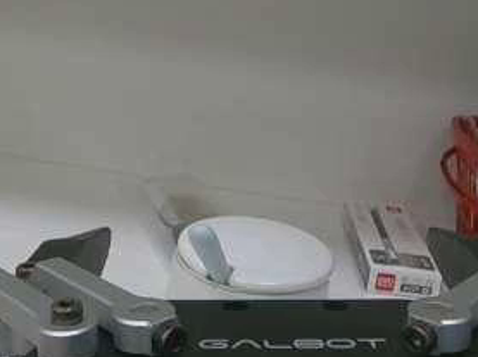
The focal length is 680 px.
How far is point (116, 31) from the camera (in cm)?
69.8
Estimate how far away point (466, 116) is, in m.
0.63
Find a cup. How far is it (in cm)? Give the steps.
Position in the image: (276, 271)
Endpoints: (171, 257), (332, 257)
Size in the image = 332 - 171 = 161 px
True size ≈ 8.5 cm
Distance from the camera = focal length × true size / size in the image = 680 × 8.5 / 161 = 35.9 cm
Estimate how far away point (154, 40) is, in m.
0.70
